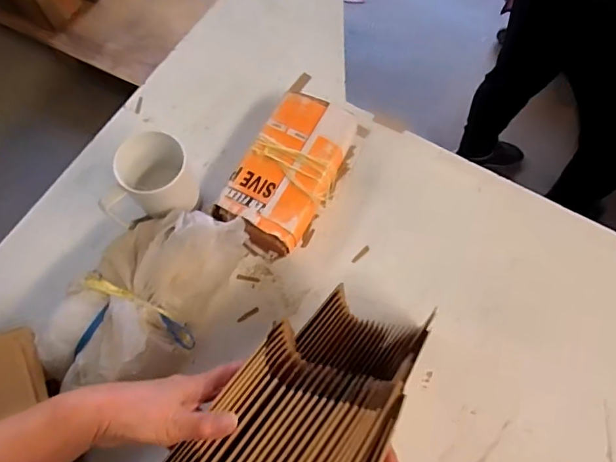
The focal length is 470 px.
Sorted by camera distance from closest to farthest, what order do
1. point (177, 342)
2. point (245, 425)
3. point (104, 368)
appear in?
point (245, 425) < point (104, 368) < point (177, 342)

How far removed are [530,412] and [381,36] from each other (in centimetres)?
165.3

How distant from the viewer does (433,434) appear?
1.929 ft

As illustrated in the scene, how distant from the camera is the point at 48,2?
5.125 feet

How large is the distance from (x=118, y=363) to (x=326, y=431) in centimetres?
22.4

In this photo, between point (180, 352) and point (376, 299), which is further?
point (376, 299)

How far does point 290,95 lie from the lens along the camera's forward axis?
69.8 centimetres

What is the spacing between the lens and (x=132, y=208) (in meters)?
0.66

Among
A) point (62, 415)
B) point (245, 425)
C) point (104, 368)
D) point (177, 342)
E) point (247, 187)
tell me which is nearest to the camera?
point (62, 415)

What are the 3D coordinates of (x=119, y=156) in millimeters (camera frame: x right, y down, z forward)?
(-229, -91, 573)

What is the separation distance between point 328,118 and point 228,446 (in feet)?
1.50

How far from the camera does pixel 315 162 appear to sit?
2.159 feet

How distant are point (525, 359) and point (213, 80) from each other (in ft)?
2.06

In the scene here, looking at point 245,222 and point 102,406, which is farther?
point 245,222

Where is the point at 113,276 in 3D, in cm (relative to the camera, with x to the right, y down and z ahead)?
(-23.3, 5.4, 56.4)

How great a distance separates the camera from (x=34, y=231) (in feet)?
2.23

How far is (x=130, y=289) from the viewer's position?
0.56 m

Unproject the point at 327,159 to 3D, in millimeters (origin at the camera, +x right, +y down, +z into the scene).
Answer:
(28, -102, 663)

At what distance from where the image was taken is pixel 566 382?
23.37 inches

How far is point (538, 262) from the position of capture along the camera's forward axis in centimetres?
63.6

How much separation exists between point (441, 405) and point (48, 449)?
44.5 cm

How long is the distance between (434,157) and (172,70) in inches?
17.71

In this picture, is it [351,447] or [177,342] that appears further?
[177,342]
